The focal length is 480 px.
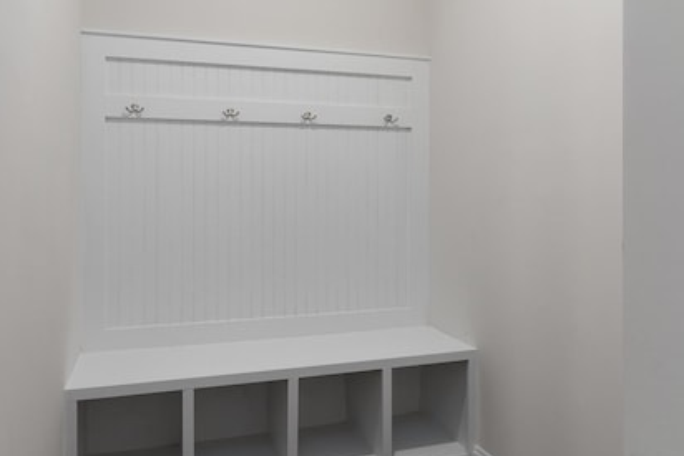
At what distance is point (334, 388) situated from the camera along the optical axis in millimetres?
2247

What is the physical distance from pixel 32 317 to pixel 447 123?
1806 millimetres

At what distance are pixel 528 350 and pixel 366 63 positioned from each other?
4.57 ft

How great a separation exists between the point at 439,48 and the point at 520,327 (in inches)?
51.0

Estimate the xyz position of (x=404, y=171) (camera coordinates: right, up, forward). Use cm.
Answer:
(29, 28, 231)

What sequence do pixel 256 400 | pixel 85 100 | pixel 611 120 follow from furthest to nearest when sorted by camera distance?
pixel 256 400, pixel 85 100, pixel 611 120

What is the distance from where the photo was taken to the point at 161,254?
6.37ft

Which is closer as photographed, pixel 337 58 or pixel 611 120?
pixel 611 120

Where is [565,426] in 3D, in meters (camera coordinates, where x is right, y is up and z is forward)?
(0.71, -0.64, 1.65)

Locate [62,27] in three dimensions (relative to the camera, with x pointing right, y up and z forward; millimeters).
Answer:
(-898, 644, 1419)

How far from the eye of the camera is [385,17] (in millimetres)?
2255

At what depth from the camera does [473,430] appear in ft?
6.80

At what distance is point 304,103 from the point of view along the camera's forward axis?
2.11 m

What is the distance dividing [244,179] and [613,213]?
1355 millimetres

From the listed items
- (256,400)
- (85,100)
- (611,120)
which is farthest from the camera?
(256,400)

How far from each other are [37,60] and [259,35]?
1096 millimetres

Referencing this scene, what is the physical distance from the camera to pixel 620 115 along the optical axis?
1403 millimetres

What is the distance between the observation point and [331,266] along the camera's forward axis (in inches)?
87.3

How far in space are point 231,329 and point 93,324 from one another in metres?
0.56

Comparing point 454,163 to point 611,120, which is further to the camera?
point 454,163

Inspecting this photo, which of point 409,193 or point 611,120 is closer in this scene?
point 611,120

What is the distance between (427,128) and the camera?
2.33 metres

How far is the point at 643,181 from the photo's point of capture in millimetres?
571
